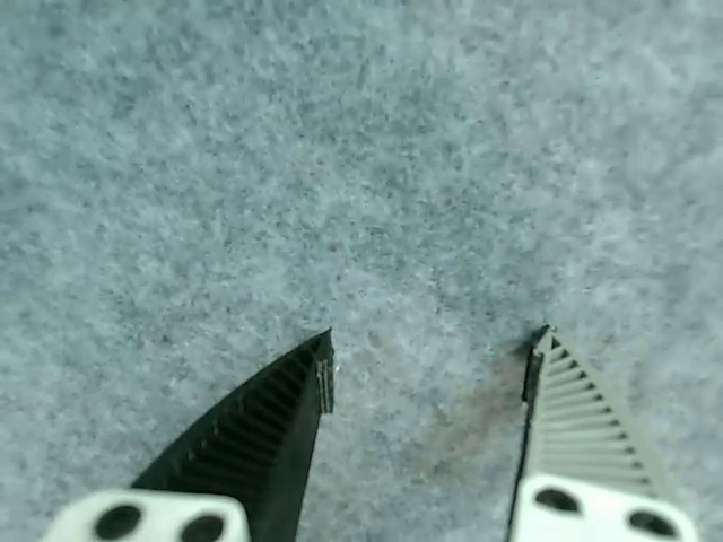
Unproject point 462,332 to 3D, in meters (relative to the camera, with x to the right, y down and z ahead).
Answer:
(0.024, 0.015, 0.121)

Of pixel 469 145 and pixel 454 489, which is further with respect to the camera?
pixel 454 489

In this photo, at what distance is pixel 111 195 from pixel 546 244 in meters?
0.098

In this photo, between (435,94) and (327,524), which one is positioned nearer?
(435,94)

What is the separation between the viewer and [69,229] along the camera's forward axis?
11.8 centimetres

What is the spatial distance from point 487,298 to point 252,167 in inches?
2.40

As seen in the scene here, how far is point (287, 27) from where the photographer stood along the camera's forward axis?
10.2cm

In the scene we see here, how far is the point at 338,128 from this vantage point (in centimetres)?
10.8

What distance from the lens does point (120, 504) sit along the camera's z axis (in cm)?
7.4

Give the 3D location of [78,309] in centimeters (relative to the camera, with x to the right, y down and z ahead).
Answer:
(-6.8, 0.9, 12.4)

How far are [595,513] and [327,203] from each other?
0.076 meters

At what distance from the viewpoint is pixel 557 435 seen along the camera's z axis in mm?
89

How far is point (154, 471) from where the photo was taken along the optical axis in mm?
82

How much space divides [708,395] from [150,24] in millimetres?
151

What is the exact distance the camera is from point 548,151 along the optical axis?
0.108 meters

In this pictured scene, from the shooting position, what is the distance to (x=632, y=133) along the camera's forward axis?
0.347ft

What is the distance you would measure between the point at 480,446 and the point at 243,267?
0.075 meters

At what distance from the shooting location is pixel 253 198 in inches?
4.48

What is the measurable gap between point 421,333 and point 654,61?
0.243 ft

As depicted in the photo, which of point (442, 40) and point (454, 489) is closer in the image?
point (442, 40)

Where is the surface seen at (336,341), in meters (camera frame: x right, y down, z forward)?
(-0.006, 0.017, 0.124)
